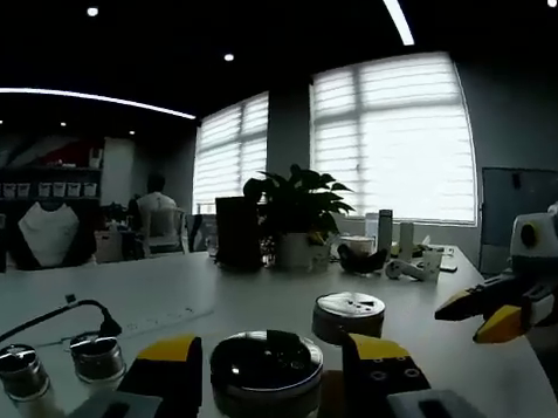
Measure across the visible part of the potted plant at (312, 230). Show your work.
True size ≈ 33.9 cm
Edge pixels: (290, 175), (326, 264)
Size in pixels = √((326 - 290)² + (264 - 175)²) = 96 px
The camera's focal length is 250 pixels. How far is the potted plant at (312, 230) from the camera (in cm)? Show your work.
Depth = focal length × true size / size in pixels = 250 × 33.9 / 96 = 88.3 cm
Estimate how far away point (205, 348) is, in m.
0.307
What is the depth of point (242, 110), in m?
3.456
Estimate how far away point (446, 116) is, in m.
1.719
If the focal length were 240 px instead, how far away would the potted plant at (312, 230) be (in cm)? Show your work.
Depth = focal length × true size / size in pixels = 240 × 33.9 / 96 = 84.8 cm
